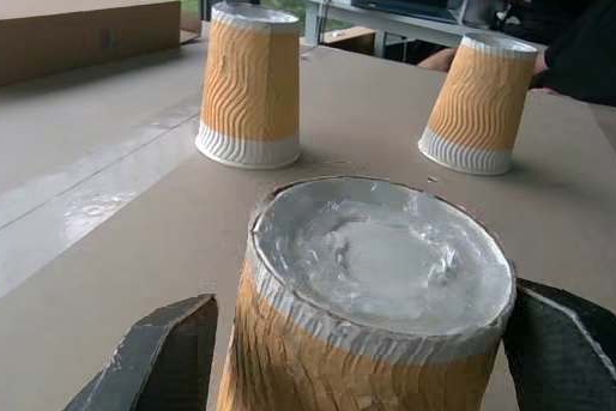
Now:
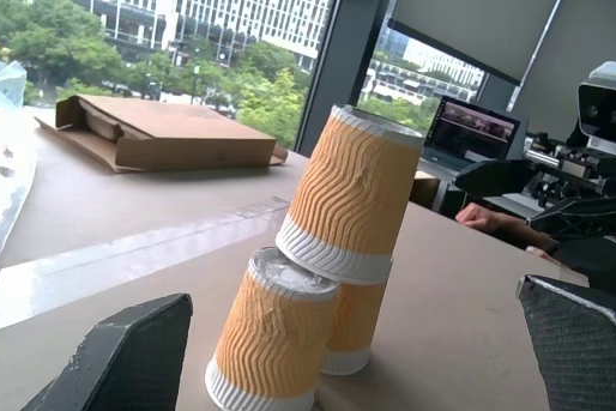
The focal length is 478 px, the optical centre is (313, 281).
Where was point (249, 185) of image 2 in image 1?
[159, 77]
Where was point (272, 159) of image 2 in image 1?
[182, 36]
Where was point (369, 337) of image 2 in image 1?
hidden
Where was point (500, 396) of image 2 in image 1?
out of view
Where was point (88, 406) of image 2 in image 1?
on the gripper
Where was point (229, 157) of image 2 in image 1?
[116, 41]
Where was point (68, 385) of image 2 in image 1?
on the gripper
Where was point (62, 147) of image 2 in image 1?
out of view
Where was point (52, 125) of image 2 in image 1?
out of view
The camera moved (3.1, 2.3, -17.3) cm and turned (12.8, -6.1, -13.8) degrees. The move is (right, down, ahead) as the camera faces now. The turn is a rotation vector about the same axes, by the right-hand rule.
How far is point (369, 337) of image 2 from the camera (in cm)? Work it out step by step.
In image 1: hidden, so can't triangulate
Depth by eye ≈ 32.6 cm
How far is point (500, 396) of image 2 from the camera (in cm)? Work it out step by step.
In image 1: out of view, so can't triangulate
Depth by eye ≈ 35.7 cm
